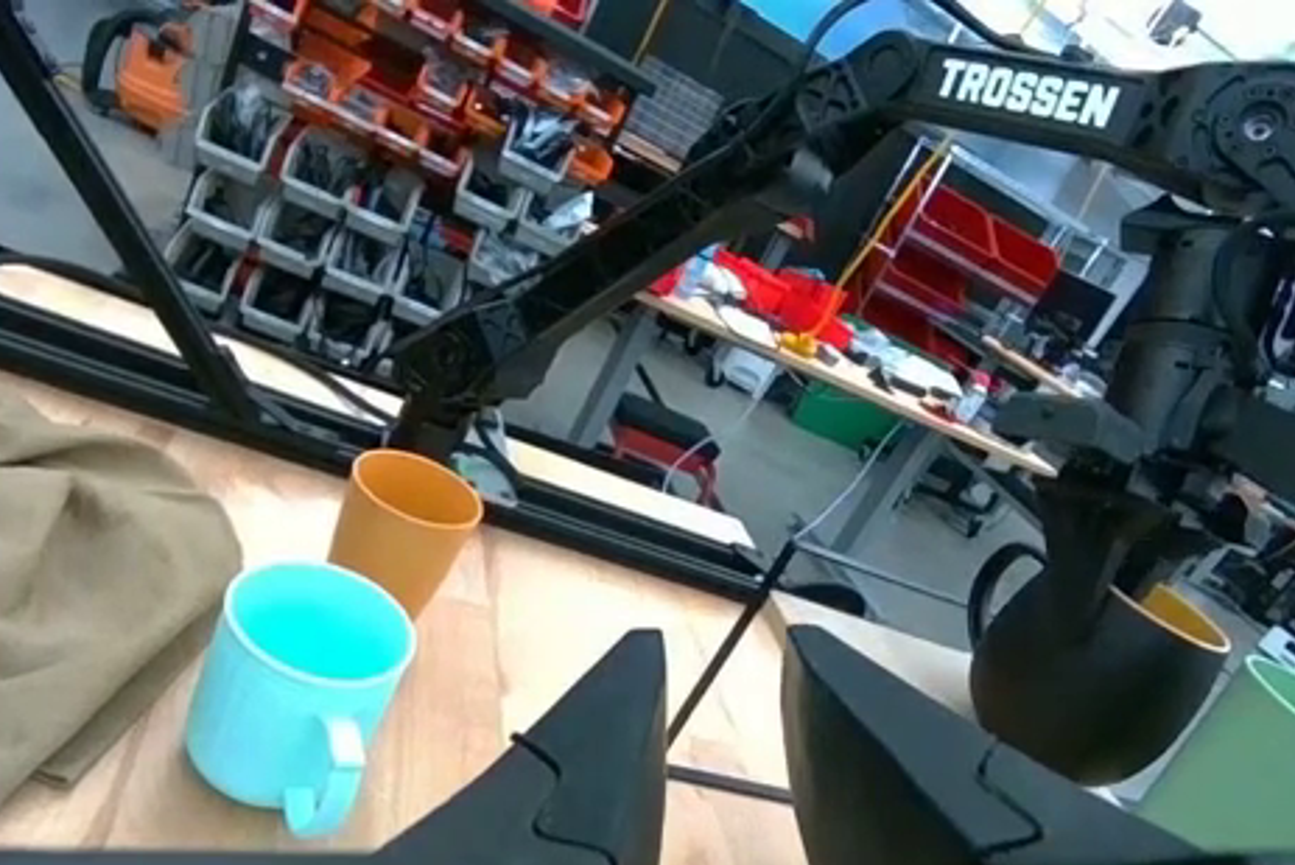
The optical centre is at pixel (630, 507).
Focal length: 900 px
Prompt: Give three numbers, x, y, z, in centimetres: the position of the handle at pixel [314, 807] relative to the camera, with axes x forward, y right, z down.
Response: (37.7, -13.4, 12.6)

